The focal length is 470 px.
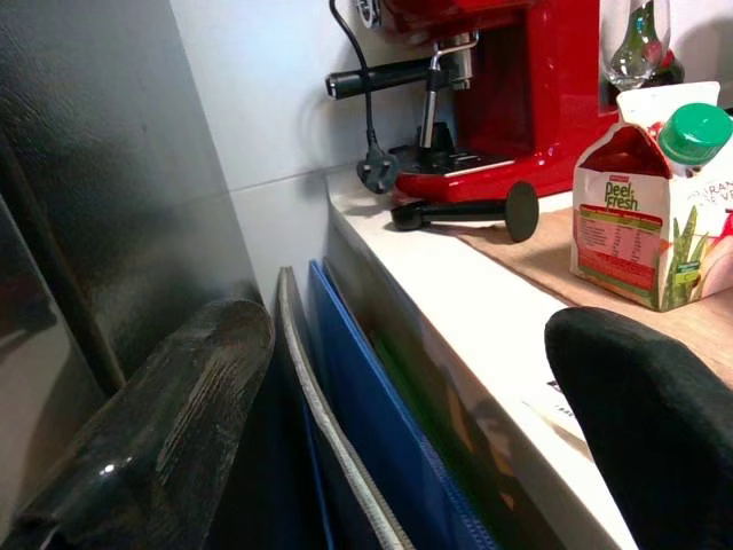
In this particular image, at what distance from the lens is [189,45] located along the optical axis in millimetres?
542

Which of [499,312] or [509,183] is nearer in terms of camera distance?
[499,312]

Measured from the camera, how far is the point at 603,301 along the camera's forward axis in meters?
0.26

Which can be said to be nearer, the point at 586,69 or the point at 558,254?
the point at 558,254

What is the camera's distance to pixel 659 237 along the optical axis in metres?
0.23

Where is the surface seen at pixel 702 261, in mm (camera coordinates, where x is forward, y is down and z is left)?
(230, -7, -164)

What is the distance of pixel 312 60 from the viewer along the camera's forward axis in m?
0.59

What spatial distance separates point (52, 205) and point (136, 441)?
10.0cm

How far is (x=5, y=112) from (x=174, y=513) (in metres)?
0.11

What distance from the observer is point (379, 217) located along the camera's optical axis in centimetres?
53.3

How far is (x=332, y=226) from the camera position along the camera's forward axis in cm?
68.0

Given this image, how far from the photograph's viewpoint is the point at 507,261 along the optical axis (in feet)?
1.10

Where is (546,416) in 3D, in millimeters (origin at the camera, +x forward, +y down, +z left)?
(188, 57, -71)

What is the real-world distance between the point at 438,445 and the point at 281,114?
46.9 centimetres

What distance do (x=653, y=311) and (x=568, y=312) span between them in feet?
0.58

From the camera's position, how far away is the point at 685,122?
0.22 metres

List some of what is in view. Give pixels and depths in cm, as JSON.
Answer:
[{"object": "black portafilter", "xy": [459, 211], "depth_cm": 41.0}, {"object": "carton", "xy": [653, 206], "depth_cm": 22.7}]

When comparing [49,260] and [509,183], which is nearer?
[49,260]
